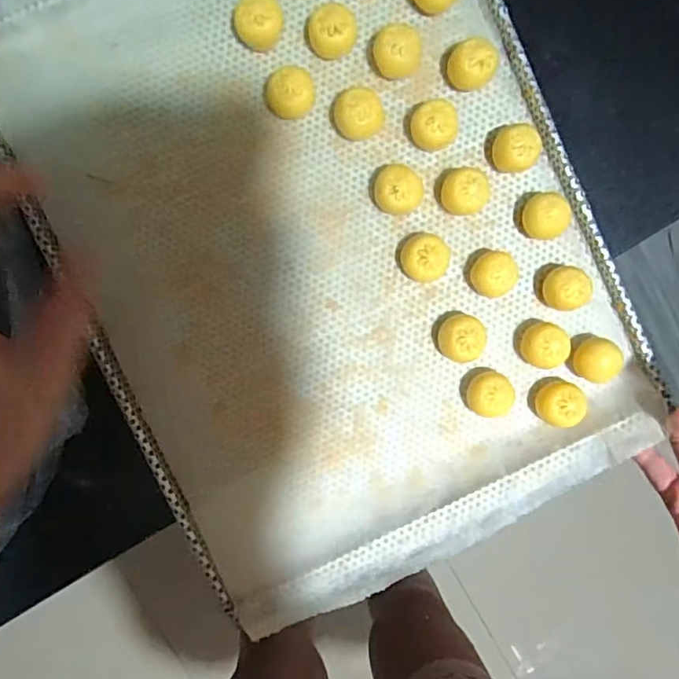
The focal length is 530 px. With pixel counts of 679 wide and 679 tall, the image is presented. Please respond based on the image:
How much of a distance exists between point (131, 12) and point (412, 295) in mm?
236

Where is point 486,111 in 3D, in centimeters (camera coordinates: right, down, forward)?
(9.2, -14.4, 33.8)

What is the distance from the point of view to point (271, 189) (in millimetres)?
326

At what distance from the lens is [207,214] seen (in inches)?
12.74

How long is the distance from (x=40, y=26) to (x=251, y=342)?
0.22 m

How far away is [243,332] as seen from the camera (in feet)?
1.08

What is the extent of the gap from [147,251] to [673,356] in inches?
48.83

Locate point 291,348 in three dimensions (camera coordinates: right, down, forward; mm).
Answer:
(-30, 6, 333)

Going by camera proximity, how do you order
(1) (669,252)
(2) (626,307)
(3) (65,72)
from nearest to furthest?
(3) (65,72) < (2) (626,307) < (1) (669,252)

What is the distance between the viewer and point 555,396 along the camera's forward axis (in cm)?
33.0

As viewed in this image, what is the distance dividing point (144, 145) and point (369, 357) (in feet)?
0.61

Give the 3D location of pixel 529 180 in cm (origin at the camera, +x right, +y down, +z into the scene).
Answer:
(12.1, -10.2, 34.3)

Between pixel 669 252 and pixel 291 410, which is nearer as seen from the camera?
pixel 291 410

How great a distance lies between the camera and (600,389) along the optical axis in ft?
1.14

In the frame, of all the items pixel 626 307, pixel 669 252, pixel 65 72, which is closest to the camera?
pixel 65 72

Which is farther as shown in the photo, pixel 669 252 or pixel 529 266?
pixel 669 252

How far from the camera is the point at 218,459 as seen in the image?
326 millimetres

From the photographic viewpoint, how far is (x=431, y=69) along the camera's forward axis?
0.33 metres

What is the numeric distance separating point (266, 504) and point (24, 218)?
0.22m

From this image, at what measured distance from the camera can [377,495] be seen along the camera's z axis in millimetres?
339

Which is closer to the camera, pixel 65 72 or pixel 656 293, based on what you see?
pixel 65 72

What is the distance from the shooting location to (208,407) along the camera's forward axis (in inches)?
12.85
